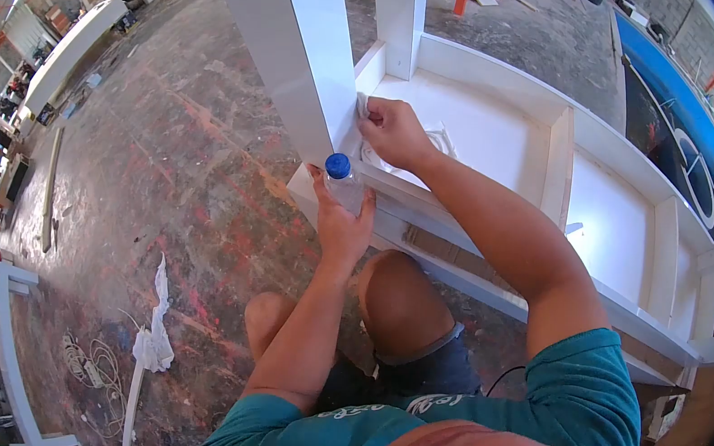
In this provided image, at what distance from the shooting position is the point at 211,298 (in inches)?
36.89

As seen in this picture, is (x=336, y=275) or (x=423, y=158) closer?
(x=423, y=158)

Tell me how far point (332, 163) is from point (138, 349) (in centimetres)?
120.3

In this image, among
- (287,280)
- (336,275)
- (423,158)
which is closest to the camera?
(423,158)

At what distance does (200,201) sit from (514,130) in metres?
1.177

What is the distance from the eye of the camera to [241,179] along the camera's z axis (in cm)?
108.3

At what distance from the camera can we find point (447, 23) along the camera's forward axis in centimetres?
136.9

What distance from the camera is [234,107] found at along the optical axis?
1.245 metres

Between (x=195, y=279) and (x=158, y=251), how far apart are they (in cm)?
26.3

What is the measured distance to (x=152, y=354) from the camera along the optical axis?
0.834 m

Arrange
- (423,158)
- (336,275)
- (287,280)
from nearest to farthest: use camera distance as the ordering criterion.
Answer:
(423,158) → (336,275) → (287,280)

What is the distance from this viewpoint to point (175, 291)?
960mm

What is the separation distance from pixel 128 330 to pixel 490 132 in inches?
60.55

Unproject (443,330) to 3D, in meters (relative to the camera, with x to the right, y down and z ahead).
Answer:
(0.153, 0.190, 0.450)

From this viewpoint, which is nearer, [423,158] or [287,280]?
[423,158]

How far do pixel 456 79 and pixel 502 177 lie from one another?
0.278 m

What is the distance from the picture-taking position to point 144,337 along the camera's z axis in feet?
2.821

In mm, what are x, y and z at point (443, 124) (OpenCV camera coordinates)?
(183, -204, 537)

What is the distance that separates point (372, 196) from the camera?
0.421m

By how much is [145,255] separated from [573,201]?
1.599 metres

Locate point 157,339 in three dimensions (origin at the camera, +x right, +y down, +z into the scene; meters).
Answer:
(-0.838, 0.500, 0.880)

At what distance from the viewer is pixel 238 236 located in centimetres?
100.8
